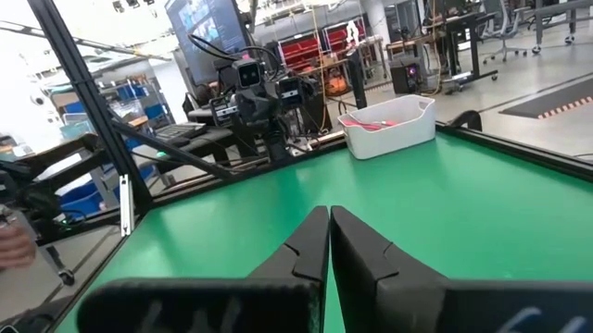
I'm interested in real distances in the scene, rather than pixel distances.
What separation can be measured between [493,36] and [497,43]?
26.67 inches

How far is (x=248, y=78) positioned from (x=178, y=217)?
0.331 meters

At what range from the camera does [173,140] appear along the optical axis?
49.66 inches

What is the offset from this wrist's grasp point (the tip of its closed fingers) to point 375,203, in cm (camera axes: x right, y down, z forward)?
(10.6, 3.7, 36.0)

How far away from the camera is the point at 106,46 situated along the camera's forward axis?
13.035ft

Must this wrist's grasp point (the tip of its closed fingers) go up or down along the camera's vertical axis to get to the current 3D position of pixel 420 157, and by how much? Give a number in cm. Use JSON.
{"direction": "up", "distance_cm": 3.8}

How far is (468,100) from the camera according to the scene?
3671 mm

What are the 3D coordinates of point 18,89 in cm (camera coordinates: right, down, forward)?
(-282.7, -78.8, 298.0)

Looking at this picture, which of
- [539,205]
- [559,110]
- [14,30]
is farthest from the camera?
[14,30]

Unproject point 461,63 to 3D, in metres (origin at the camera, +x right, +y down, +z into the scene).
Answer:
(2.593, -1.686, 4.808)

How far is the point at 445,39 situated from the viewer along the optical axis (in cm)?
434.3

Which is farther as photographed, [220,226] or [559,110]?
[559,110]

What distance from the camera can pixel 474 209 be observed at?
0.383 metres

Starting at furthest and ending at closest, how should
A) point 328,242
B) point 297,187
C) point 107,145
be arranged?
1. point 107,145
2. point 297,187
3. point 328,242

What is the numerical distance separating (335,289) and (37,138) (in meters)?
3.774

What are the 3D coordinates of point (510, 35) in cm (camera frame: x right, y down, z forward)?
(340.1, -214.5, 481.4)

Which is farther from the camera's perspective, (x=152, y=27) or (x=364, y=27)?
(x=364, y=27)

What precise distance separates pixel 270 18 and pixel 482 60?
3.572 meters

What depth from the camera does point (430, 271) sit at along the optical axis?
2.41 inches

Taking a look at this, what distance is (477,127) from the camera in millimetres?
647

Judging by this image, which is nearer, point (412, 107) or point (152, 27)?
point (412, 107)

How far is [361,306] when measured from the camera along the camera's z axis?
0.068m

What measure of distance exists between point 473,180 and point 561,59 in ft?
17.227

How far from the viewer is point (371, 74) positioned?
486.8cm

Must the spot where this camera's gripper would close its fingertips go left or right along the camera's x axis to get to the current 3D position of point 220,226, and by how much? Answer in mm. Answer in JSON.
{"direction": "left", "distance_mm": 158}

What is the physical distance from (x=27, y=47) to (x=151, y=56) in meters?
1.309

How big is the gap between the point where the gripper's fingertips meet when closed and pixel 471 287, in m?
0.075
